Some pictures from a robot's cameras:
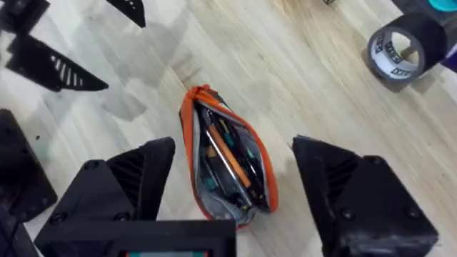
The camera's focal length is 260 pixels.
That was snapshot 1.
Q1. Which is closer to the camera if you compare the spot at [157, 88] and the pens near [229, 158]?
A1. The pens near [229, 158].

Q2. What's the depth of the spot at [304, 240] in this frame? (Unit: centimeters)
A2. About 42.0 cm.

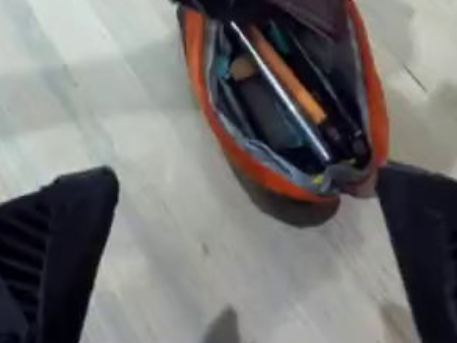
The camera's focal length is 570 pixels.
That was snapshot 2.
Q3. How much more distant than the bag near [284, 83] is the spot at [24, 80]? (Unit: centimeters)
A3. About 7.7 cm.

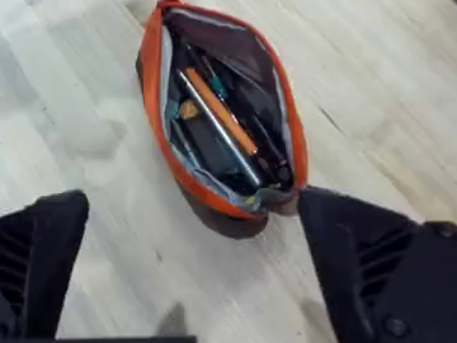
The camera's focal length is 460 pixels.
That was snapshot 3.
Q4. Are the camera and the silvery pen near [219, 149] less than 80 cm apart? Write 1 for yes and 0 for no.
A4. 1

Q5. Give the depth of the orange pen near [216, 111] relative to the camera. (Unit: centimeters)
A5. About 42.3 cm.

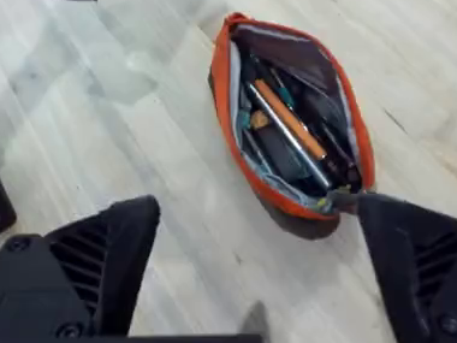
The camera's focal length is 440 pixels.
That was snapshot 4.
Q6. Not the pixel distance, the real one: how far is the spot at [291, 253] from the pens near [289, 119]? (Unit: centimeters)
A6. About 12.6 cm.

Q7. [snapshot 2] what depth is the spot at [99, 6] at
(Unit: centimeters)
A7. About 50.7 cm.

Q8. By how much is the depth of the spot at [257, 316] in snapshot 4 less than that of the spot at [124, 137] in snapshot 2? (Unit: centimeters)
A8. 6.7 cm.

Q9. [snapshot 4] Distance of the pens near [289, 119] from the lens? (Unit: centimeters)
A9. About 41.7 cm.

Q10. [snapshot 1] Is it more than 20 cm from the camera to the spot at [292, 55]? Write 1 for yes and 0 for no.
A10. 1

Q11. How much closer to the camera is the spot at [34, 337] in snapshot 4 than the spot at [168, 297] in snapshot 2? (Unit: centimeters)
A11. 30.6 cm.

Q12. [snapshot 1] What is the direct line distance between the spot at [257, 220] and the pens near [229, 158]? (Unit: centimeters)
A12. About 11.7 cm.

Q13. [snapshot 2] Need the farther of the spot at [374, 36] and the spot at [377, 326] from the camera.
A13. The spot at [374, 36].

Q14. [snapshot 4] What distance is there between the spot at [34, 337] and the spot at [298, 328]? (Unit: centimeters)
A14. About 31.1 cm.

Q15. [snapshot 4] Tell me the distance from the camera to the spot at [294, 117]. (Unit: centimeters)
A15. About 41.8 cm.

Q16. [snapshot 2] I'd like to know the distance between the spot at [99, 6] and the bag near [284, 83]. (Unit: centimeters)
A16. About 20.0 cm.

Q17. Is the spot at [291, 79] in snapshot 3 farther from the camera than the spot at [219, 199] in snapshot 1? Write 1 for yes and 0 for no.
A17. 1

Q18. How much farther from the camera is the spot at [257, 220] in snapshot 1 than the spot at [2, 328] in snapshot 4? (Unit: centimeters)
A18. 31.7 cm.

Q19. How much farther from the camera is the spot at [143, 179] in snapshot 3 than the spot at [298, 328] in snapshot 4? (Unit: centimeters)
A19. 6.0 cm.

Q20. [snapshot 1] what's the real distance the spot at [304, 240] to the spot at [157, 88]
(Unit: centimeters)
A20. About 36.1 cm.

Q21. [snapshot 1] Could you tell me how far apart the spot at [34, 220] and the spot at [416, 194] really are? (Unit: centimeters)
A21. About 63.9 cm.

